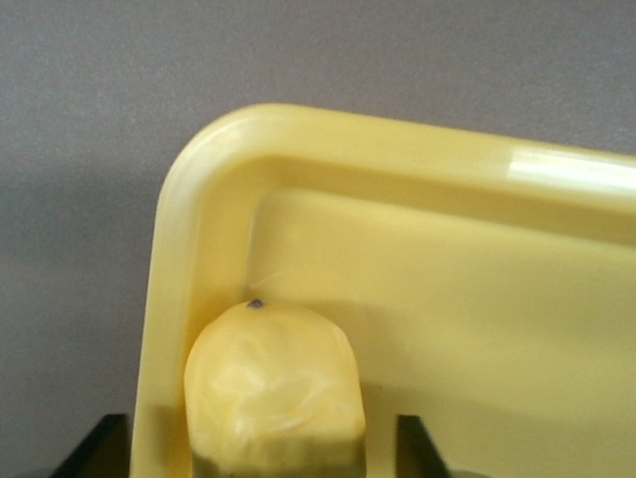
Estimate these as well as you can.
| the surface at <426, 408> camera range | 17.4 cm |
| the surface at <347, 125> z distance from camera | 14.4 cm |
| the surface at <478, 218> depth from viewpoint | 16.5 cm |
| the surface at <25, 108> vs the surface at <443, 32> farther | the surface at <25, 108> |
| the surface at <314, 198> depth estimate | 17.3 cm |
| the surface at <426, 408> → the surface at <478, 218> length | 7.0 cm |
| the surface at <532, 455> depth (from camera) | 16.9 cm |
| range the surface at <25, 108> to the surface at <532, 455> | 23.0 cm |
